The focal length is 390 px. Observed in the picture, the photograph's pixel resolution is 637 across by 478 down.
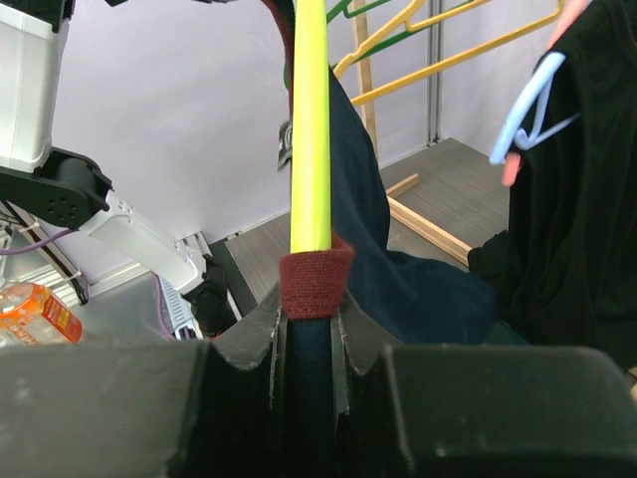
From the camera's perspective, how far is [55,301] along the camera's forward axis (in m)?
0.737

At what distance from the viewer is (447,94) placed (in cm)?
106.4

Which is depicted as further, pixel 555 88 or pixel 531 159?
pixel 531 159

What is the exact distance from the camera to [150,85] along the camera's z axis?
0.755 meters

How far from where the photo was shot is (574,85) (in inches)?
12.10

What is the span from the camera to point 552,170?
1.228 feet

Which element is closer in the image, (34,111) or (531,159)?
(531,159)

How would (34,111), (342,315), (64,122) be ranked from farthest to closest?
1. (64,122)
2. (34,111)
3. (342,315)

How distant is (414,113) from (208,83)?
586mm

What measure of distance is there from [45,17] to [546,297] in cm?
60.9

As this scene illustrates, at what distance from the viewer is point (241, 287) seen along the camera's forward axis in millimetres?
826

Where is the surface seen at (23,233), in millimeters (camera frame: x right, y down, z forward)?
(-592, -10, 770)

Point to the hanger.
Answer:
[310, 129]

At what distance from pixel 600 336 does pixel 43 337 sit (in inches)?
36.39

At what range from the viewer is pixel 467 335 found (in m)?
0.526

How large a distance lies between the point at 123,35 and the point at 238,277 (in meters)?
0.511

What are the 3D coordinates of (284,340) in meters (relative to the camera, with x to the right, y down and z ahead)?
(-0.008, 0.024, 0.091)

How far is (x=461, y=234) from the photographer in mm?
829
